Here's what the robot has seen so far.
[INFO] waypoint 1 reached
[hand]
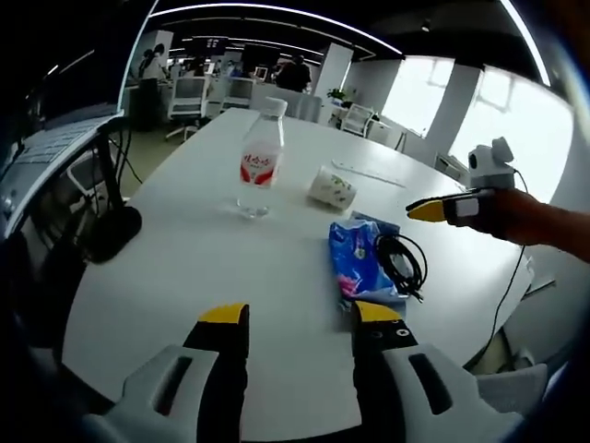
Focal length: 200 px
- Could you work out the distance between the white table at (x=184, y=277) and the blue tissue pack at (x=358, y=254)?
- 23.0 centimeters
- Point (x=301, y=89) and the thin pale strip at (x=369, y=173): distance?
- 224.9 centimeters
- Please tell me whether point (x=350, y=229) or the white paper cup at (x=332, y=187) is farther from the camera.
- the white paper cup at (x=332, y=187)
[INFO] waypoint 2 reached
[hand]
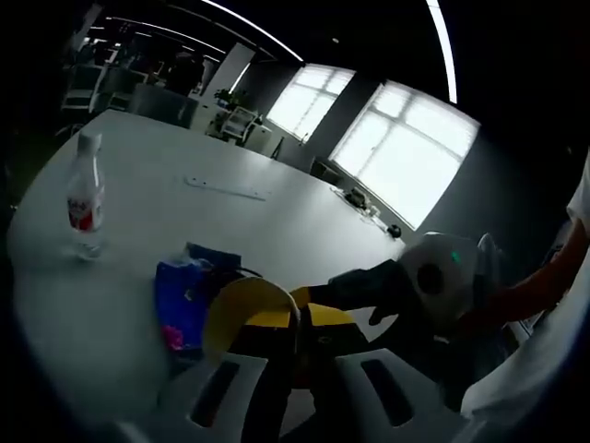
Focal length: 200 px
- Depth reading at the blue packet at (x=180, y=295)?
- 20.4 centimeters
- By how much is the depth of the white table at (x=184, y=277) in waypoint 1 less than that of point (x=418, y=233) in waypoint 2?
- 183.6 centimeters
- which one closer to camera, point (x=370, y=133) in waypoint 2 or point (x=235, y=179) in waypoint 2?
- point (x=235, y=179) in waypoint 2
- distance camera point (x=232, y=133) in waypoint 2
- 297.2 centimeters
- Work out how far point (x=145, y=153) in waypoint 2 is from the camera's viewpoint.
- 42.0 centimeters
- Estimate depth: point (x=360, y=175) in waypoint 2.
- 272.4 centimeters
